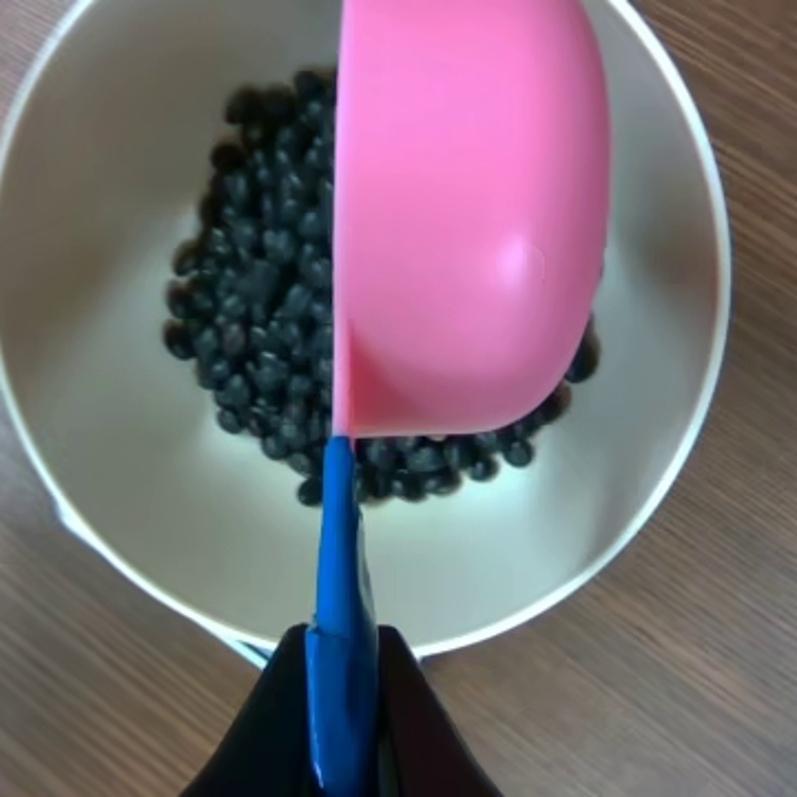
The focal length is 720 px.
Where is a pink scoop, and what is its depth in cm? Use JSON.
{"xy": [474, 114], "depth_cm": 10.0}
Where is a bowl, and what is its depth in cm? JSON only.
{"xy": [173, 497], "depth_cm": 20.5}
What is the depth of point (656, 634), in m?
0.253
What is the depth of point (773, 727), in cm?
24.9
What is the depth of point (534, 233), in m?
0.101
